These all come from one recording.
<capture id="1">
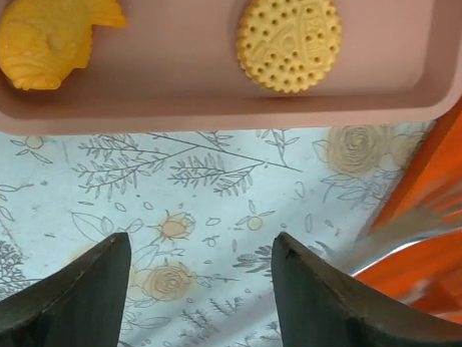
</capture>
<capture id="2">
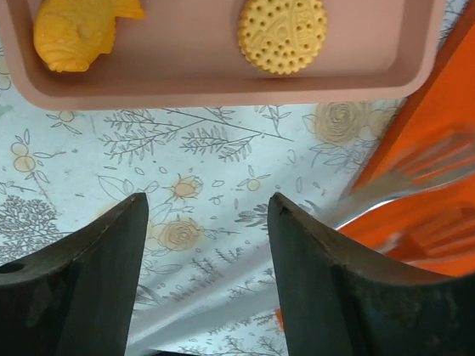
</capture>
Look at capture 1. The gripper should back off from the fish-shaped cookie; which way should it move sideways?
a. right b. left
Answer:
a.
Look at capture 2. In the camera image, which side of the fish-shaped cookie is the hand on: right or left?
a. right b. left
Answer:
a.
